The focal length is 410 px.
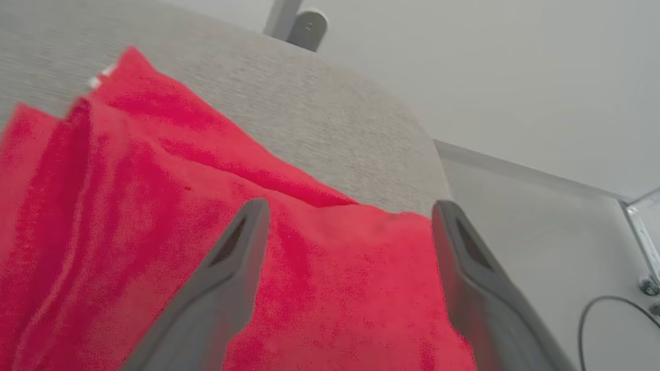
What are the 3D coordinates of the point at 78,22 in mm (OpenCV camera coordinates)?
(-158, -102, 250)

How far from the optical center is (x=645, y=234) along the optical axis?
0.991m

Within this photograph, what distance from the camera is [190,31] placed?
291 millimetres

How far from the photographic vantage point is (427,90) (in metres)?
0.692

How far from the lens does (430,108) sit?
0.730 metres

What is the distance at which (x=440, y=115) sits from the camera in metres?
0.748

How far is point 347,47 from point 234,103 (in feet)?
1.182

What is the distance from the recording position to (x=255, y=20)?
1.539ft

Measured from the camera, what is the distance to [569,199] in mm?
1006

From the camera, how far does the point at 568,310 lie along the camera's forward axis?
0.821m

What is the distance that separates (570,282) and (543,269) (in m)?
0.071

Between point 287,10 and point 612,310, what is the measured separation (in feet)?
2.904

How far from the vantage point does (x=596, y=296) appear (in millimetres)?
867

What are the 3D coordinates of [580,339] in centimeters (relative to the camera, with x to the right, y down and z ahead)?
(47.4, 29.2, 79.1)

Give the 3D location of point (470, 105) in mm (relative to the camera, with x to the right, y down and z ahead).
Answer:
(256, -145, 736)

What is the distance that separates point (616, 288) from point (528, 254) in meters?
0.246

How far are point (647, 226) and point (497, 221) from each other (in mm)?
501
